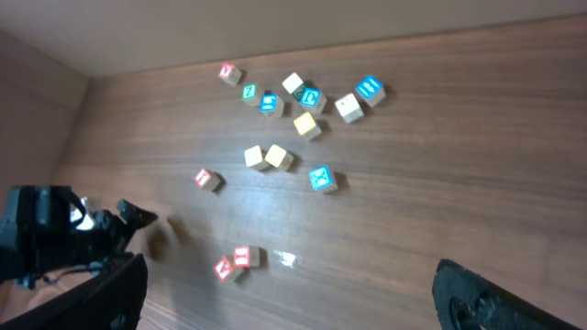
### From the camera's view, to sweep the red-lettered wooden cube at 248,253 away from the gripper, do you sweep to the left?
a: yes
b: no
a

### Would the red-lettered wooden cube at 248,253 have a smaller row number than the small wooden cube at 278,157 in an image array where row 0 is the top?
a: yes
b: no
b

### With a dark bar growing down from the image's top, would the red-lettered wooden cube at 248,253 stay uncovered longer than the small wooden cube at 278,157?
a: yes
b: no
a

